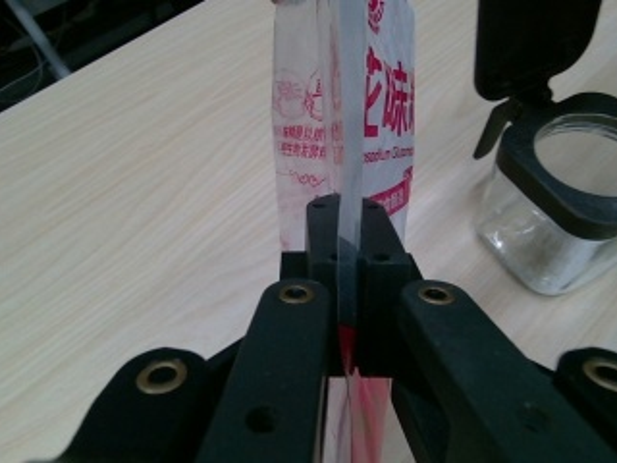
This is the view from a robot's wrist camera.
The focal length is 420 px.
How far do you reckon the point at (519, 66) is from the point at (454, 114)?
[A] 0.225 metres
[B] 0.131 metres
[B] 0.131 metres
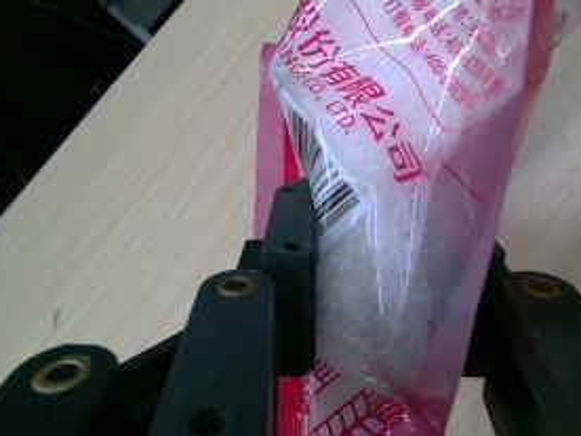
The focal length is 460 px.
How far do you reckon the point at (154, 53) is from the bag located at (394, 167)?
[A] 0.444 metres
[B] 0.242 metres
[A] 0.444 metres
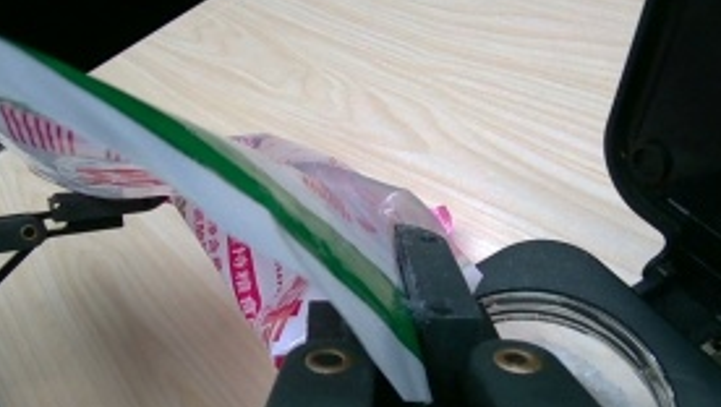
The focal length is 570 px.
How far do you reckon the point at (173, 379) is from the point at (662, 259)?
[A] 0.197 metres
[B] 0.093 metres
[A] 0.197 metres
